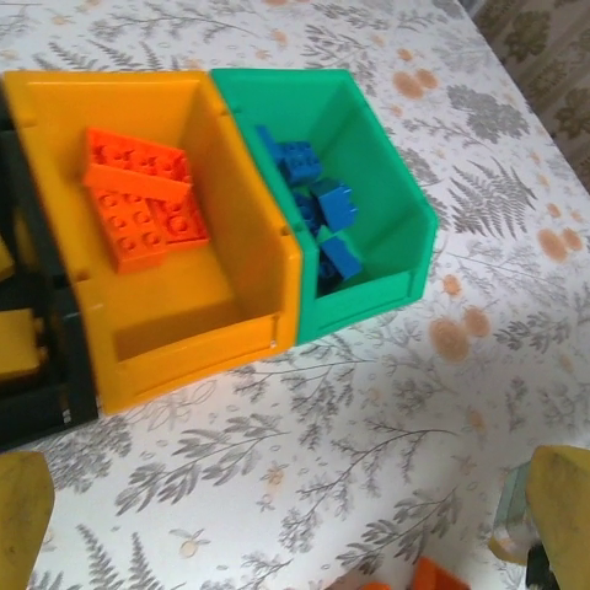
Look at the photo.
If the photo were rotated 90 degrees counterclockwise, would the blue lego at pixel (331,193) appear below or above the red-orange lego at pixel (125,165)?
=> above
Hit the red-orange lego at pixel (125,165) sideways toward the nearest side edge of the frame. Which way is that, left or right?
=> left
